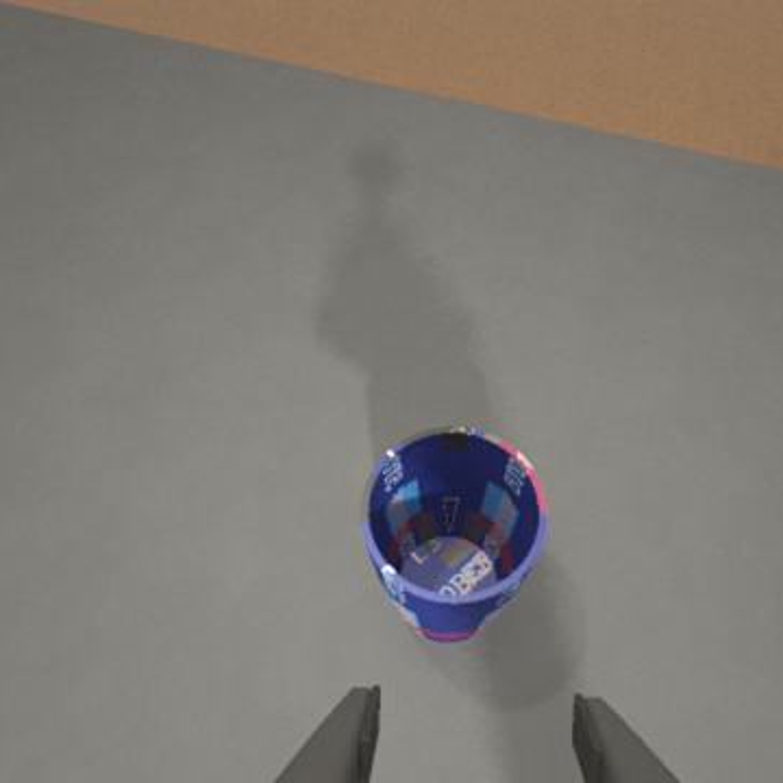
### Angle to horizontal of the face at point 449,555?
0°

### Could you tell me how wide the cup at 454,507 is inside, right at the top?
8.7 cm

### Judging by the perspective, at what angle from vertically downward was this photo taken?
34°

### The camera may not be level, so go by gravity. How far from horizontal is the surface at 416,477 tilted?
88°

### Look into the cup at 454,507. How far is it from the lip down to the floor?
13.9 cm

